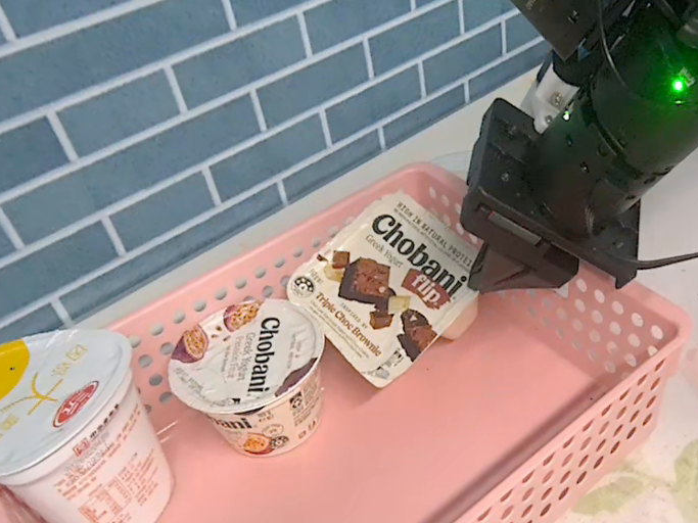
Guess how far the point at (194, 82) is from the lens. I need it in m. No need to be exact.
0.62 m or so.

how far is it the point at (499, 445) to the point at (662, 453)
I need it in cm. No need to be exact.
Best guess: 10 cm.

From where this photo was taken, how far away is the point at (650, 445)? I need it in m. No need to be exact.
Maybe 0.39 m.

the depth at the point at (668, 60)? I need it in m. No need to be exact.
It's 0.26 m away.

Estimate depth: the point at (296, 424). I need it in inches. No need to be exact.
Looks like 17 in.

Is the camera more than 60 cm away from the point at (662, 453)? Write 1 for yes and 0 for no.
0

